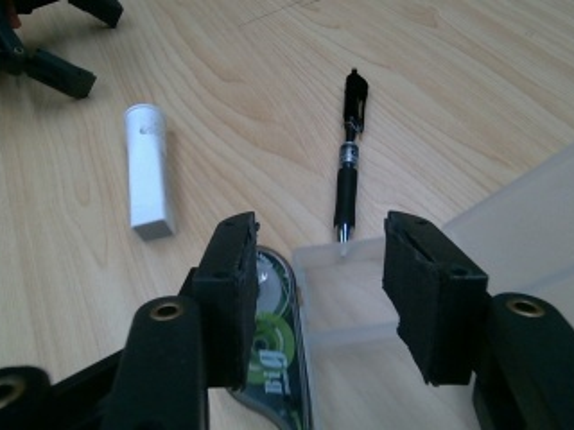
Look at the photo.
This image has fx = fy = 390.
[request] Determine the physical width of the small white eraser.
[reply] 2 cm
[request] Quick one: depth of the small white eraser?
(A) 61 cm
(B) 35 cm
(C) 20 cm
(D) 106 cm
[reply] (C)
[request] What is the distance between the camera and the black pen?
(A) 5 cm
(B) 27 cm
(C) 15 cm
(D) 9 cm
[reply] (B)
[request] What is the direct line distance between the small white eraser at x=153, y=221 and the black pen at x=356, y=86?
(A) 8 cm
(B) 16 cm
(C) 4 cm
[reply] (B)
